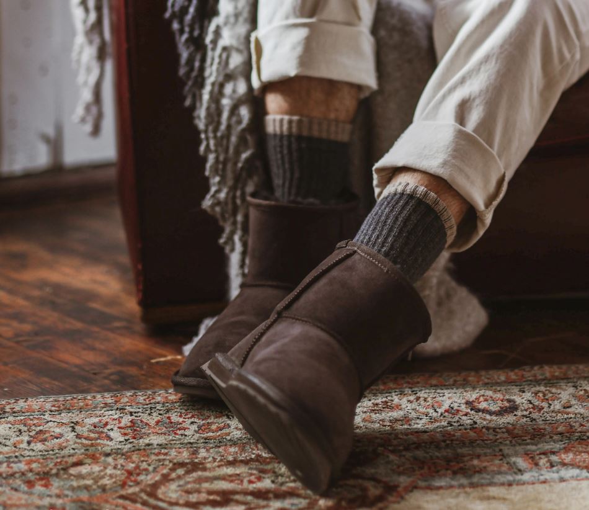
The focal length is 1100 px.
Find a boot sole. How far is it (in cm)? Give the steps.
Position in the image: (274, 423)
Opposite edges: (211, 360), (332, 480)
Span in pixels = √((332 − 211)² + (480 − 360)²) = 170 px
True span ≈ 18.0 cm
Distance = focal length × true span ÷ span in pixels = 1100 × 18.0 ÷ 170 = 116.5 cm
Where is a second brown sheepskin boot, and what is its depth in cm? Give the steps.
Position in the image: (320, 360)
Opposite edges: (263, 442), (389, 263)
Span in pixels = √((389 − 263)² + (442 − 263)²) = 219 px
True span ≈ 24.4 cm
Distance = focal length × true span ÷ span in pixels = 1100 × 24.4 ÷ 219 = 122.6 cm
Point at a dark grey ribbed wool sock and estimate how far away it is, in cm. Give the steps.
Position in the image: (408, 229)
Opposite edges: (369, 214), (448, 242)
Span in pixels = √((448 − 369)² + (242 − 214)²) = 84 px
True span ≈ 10.0 cm
Distance = focal length × true span ÷ span in pixels = 1100 × 10.0 ÷ 84 = 131.0 cm
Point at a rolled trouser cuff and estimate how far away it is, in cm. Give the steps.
Position in the image: (451, 167)
Opposite edges: (401, 136), (498, 203)
Span in pixels = √((498 − 401)² + (203 − 136)²) = 118 px
True span ≈ 14.2 cm
Distance = focal length × true span ÷ span in pixels = 1100 × 14.2 ÷ 118 = 132.4 cm
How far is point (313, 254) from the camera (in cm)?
146.2
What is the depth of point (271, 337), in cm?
124.4
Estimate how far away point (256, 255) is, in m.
1.481
